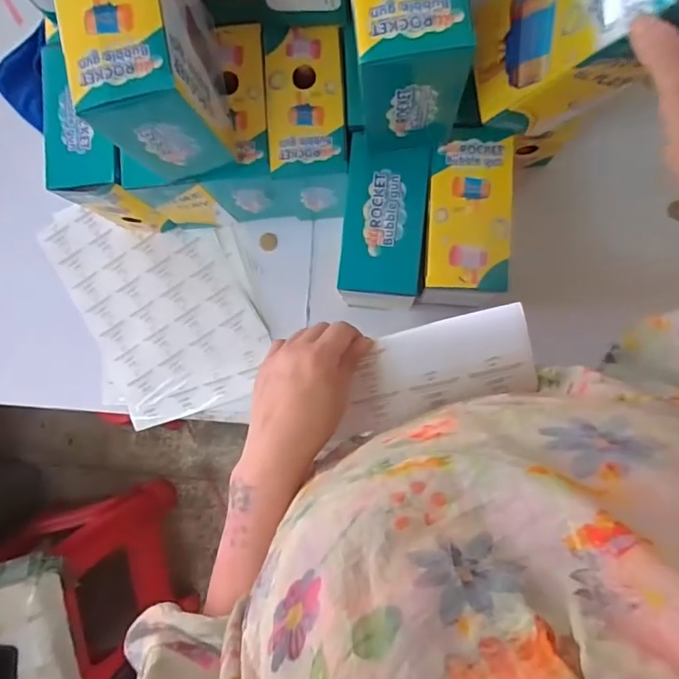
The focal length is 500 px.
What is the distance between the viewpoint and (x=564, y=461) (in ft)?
0.78

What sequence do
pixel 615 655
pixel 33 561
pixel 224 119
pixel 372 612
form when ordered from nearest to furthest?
pixel 615 655 → pixel 372 612 → pixel 224 119 → pixel 33 561

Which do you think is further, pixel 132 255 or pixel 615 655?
pixel 132 255

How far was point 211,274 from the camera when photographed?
688 millimetres

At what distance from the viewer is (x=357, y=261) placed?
1.647 ft

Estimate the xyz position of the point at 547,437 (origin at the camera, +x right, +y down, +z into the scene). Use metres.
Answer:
(0.106, 0.050, 0.256)

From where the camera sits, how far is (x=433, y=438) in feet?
0.93

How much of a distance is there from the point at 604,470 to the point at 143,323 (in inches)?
24.24

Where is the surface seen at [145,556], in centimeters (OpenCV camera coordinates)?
(-47.1, 52.8, 121.9)

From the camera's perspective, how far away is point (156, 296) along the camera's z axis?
69.6cm

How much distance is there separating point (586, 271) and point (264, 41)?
1.516 ft

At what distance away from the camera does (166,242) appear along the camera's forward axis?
69.7 cm

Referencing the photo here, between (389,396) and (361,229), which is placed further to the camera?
(361,229)

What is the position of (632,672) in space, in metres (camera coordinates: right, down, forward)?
(0.097, 0.110, 0.166)

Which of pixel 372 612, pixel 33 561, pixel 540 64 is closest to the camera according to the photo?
pixel 372 612

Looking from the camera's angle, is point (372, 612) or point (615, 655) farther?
point (372, 612)

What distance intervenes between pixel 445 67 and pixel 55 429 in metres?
1.50

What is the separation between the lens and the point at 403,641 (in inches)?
7.59

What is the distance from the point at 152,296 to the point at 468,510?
0.58 metres

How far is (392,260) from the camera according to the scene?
500mm

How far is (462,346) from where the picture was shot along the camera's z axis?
0.40 m

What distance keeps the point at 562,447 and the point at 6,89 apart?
0.86 m

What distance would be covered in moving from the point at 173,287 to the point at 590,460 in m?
0.59
